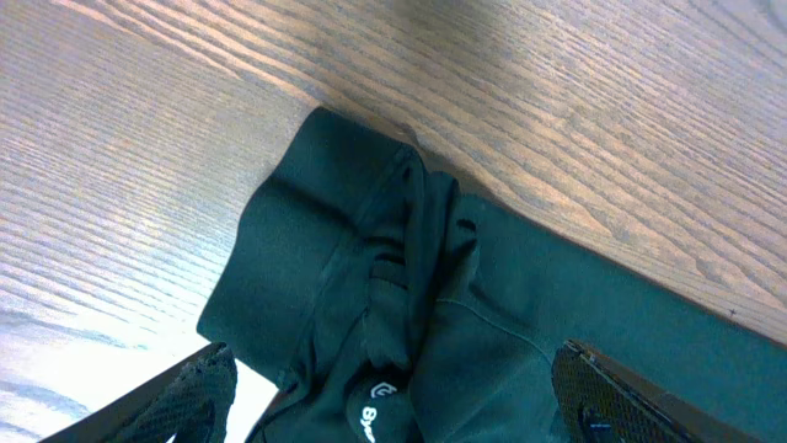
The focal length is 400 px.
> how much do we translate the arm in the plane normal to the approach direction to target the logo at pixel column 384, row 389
0.7cm to the left, 14.1cm down
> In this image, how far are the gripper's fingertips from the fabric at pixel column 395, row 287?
16.4cm
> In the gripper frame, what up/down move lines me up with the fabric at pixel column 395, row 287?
8.0cm down
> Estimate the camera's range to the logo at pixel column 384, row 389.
26.0cm
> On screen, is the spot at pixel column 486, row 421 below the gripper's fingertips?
yes
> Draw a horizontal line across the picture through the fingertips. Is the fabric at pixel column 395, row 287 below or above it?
above
